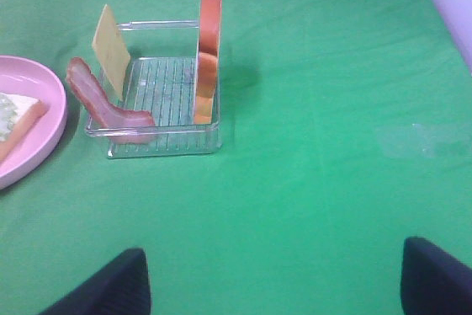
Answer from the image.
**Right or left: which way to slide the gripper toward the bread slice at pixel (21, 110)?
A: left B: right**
A

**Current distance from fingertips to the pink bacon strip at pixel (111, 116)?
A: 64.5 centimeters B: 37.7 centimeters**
B

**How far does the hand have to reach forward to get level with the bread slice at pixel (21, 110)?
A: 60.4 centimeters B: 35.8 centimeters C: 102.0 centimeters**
B

